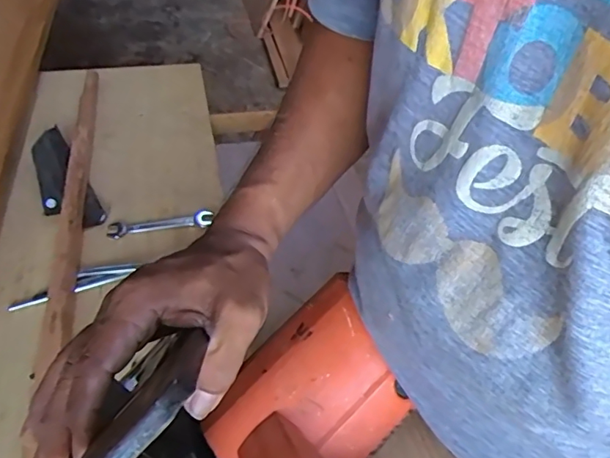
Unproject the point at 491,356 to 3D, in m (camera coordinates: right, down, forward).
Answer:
(0.078, 0.053, 0.219)

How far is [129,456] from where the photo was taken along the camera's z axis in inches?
6.99

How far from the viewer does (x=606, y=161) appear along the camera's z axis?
6.24 inches

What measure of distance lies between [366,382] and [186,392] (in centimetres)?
14.3

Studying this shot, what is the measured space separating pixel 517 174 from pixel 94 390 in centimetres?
21.4

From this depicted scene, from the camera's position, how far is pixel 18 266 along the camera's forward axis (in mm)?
611

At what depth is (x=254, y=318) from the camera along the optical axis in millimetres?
275

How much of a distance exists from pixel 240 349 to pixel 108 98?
2.465 feet

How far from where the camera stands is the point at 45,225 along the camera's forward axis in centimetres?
66.6

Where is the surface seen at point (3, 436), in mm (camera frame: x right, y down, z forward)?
(-275, 188, 462)

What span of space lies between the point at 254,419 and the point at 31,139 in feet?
2.027

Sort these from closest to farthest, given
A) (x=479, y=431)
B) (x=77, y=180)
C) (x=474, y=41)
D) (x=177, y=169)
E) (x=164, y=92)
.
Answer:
(x=474, y=41) < (x=479, y=431) < (x=77, y=180) < (x=177, y=169) < (x=164, y=92)

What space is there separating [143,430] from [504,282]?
0.146 metres

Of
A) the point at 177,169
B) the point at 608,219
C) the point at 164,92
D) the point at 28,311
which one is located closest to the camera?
the point at 608,219

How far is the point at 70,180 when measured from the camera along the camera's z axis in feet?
2.270

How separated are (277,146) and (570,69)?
201 millimetres

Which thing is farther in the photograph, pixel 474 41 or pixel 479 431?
pixel 479 431

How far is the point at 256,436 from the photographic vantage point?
298 millimetres

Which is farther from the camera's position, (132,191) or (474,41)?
(132,191)

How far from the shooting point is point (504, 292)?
0.208m

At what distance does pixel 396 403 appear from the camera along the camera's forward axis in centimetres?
30.7

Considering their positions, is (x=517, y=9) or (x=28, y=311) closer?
(x=517, y=9)

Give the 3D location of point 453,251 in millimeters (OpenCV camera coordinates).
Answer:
(63, 10, 225)
